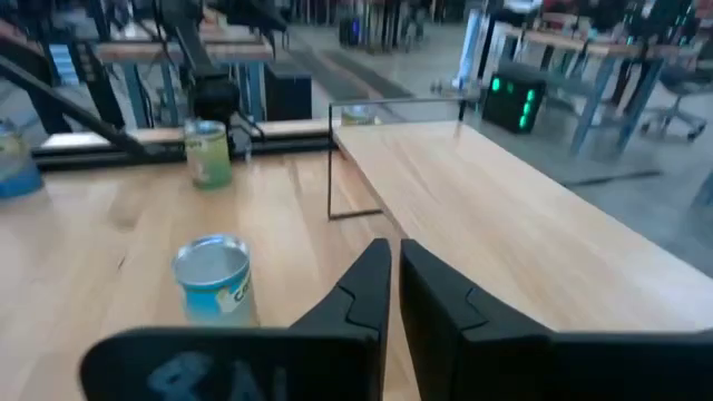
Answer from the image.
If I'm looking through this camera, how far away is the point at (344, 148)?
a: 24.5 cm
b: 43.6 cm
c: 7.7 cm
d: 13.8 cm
b
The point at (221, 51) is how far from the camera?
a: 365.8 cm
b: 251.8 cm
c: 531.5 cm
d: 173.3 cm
d
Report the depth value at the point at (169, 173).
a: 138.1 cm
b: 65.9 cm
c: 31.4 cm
b
